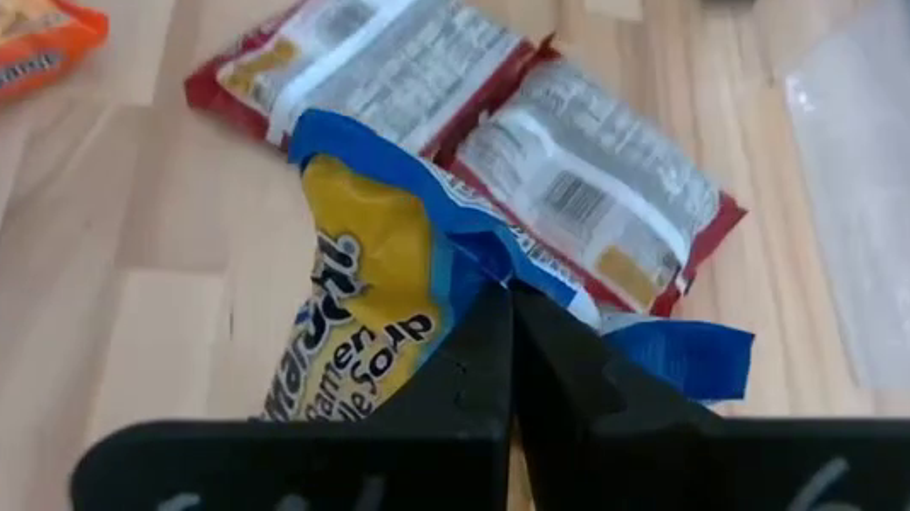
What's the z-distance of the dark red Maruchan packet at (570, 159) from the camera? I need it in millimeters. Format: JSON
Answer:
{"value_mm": 282}
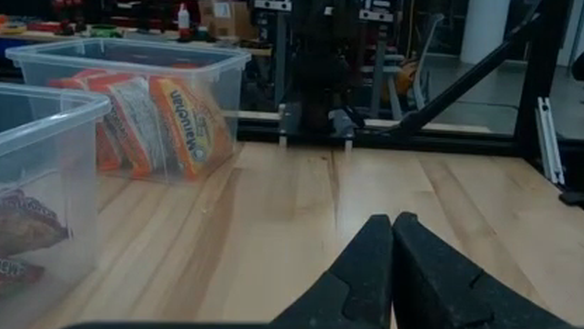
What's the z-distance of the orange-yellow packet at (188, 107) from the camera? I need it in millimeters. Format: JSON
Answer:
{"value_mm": 531}
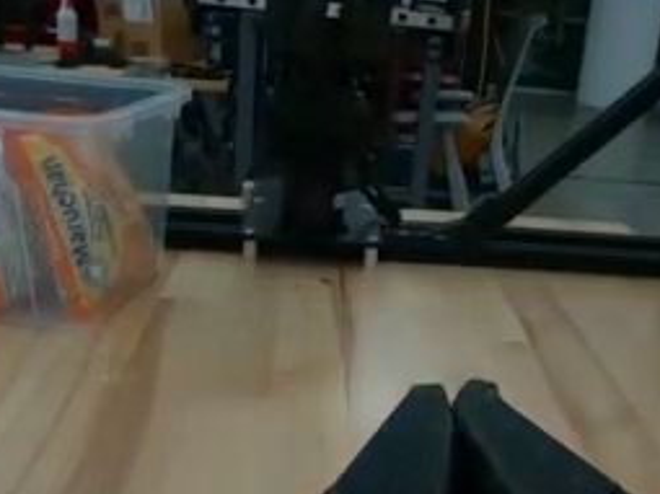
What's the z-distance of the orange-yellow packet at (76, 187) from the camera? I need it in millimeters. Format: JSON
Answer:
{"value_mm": 532}
